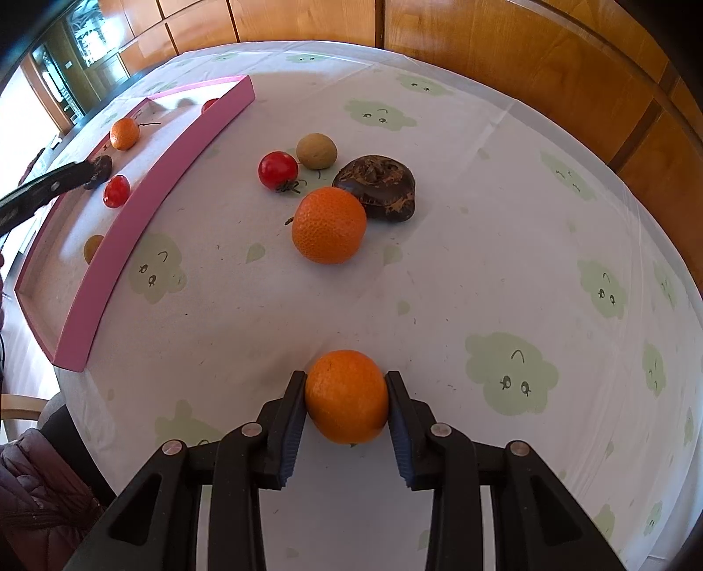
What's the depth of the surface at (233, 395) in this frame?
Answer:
The z-distance from the camera to the surface at (233, 395) is 12.3 cm.
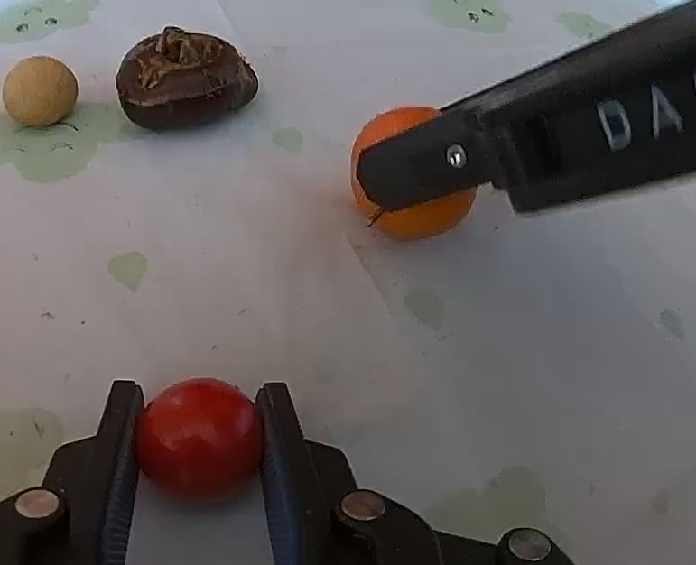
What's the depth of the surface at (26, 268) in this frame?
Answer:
The z-distance from the camera to the surface at (26, 268) is 13.6 cm.
